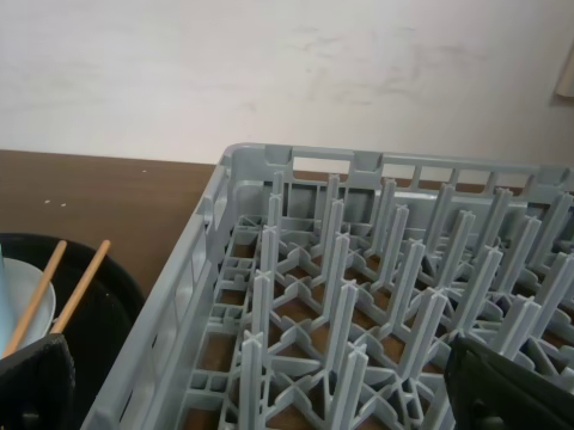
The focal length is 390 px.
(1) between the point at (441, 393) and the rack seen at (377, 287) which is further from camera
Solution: rack seen at (377, 287)
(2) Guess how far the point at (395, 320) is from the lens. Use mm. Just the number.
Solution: 320
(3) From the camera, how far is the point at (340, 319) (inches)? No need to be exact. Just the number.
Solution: 10
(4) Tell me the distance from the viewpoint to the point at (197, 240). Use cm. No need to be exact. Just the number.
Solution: 26
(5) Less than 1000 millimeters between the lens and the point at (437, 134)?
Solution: Yep
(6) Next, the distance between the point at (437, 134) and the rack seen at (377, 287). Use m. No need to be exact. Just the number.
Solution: 0.33
